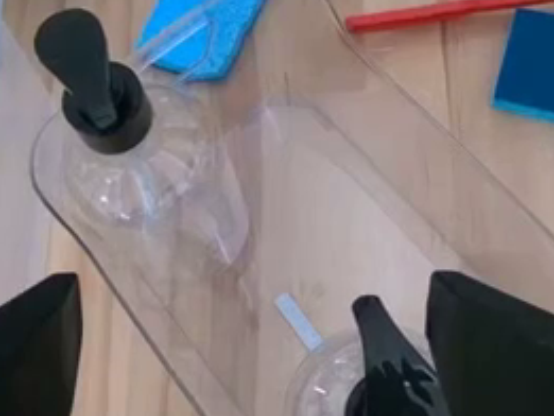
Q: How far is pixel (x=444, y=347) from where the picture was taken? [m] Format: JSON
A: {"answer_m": 0.105}
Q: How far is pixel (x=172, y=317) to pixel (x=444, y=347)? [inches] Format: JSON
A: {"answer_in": 12.1}
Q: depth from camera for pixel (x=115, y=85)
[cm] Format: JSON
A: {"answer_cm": 24.0}
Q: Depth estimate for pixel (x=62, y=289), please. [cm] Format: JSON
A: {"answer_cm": 9.5}
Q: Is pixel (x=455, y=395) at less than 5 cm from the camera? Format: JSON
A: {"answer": false}
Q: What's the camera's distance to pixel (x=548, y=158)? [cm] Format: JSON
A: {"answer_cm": 41.1}
